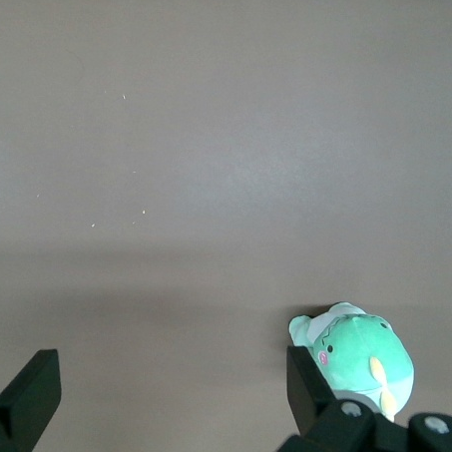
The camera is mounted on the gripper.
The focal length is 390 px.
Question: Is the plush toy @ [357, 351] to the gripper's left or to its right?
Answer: right

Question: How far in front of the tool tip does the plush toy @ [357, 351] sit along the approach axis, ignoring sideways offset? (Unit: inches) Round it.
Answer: Close to 9in.

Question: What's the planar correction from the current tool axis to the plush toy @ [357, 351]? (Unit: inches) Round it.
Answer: It's 7in right and 5in down.

